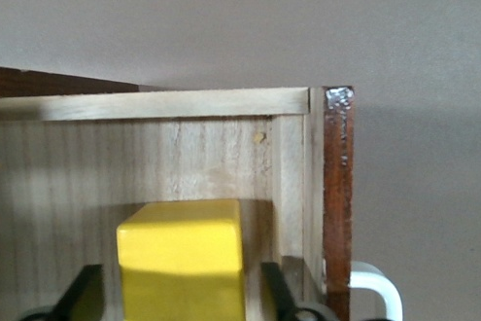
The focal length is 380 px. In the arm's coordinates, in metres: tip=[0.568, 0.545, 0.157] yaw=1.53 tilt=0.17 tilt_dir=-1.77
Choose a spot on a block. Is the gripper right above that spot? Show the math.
Block: at (181, 268)
Where the gripper would land: (181, 278)
Error right in the image ~ 0.004 m
Error up in the image ~ 0.011 m
Image right, in the arm's axes = (cos(yaw), sin(yaw)) = (cos(1.53), sin(1.53)) = (0.041, 0.999)
Image up, in the arm's axes = (-sin(yaw), cos(yaw)) = (-0.999, 0.041)
Move = error right * image right + error up * image up = 0.004 * (0.041, 0.999) + 0.011 * (-0.999, 0.041) = (-0.011, 0.004) m
Goal = tip + move = (0.568, 0.545) + (-0.011, 0.004) = (0.557, 0.549) m
Distance to move = sqrt((-0.011)**2 + 0.004**2) = 0.012 m
Lined up (within 0.02 m)? 0.012 < 0.02, so yes
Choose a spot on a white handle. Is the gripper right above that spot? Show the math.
White handle: at (376, 282)
Where the gripper would land: (181, 278)
Error right in the image ~ 0.083 m
Error up in the image ~ -0.002 m
Image right, in the arm's axes = (cos(yaw), sin(yaw)) = (cos(1.53), sin(1.53)) = (0.041, 0.999)
Image up, in the arm's axes = (-sin(yaw), cos(yaw)) = (-0.999, 0.041)
Move = error right * image right + error up * image up = 0.083 * (0.041, 0.999) + (-0.002) * (-0.999, 0.041) = (0.005, 0.083) m
Goal = tip + move = (0.568, 0.545) + (0.005, 0.083) = (0.573, 0.628) m
Distance to move = sqrt(0.005**2 + 0.083**2) = 0.083 m
Lined up (within 0.02 m)? 0.083 >= 0.02, so no
